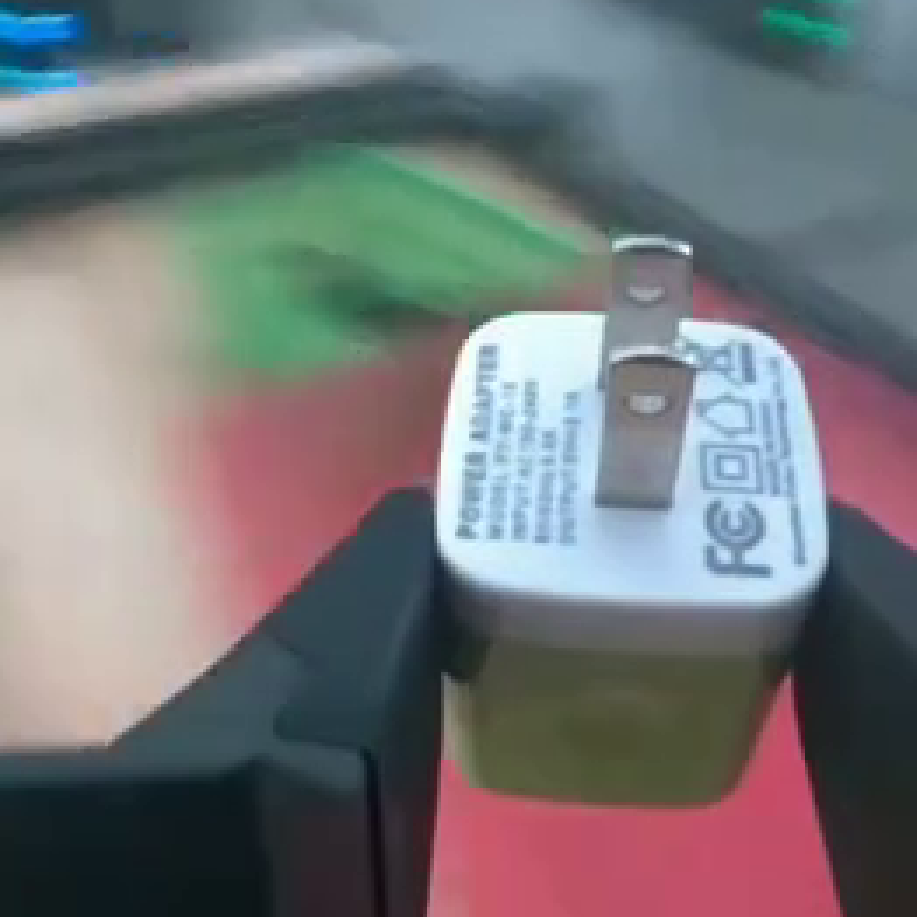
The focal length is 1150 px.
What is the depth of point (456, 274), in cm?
49.7
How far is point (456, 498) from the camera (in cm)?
9.3
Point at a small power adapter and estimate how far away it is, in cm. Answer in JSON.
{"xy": [635, 481], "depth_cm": 9.2}
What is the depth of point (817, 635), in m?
0.088
